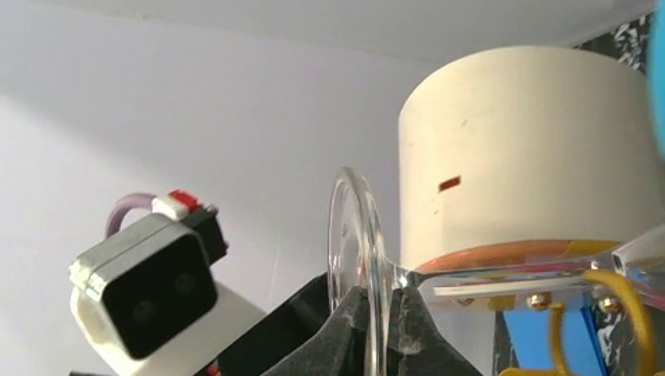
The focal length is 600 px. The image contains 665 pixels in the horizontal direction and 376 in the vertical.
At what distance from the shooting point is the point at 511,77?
0.461m

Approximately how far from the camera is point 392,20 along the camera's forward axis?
753mm

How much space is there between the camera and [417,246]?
0.484 m

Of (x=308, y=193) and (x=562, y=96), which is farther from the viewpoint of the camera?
(x=308, y=193)

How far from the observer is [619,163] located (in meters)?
0.443

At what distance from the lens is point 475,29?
0.753 metres

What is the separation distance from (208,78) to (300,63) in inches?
4.91

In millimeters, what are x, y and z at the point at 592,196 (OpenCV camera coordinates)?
(190, 6, 420)

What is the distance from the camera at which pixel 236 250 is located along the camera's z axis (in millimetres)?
830

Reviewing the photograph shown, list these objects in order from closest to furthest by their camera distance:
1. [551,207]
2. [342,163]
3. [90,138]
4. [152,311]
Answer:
[152,311], [551,207], [90,138], [342,163]

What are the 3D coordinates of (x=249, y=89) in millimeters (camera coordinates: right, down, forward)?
(-109, -132, 847)

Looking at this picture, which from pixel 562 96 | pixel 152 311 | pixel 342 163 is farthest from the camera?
pixel 342 163

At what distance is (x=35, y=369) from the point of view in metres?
0.777

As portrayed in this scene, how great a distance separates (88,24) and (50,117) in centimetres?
12.6

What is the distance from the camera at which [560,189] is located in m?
0.419

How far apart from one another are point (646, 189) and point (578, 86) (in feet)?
0.318

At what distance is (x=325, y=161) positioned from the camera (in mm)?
860

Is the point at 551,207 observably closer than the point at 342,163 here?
Yes

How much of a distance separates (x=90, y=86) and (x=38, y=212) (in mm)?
170

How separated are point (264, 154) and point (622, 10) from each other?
0.482m

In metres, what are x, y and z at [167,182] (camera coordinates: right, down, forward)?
(-0.211, -0.006, 0.819)

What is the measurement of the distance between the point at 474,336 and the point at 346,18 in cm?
48.7

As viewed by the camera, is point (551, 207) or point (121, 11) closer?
point (551, 207)
